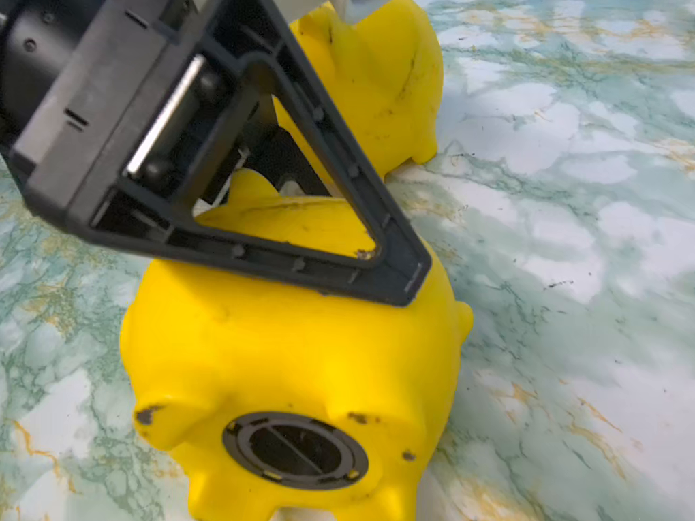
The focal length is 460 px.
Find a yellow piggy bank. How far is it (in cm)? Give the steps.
Location: (294, 390)
Endpoints: (135, 405), (452, 401)
Apparent size = sqrt((452 - 135)^2 + (405 - 401)^2) = 317 px
Real size ≈ 8.5 cm
Distance = focal length * real size / apparent size = 460 * 8.5 / 317 = 12.3 cm
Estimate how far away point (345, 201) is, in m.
0.116
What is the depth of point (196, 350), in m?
0.112
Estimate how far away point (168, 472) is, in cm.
20.0
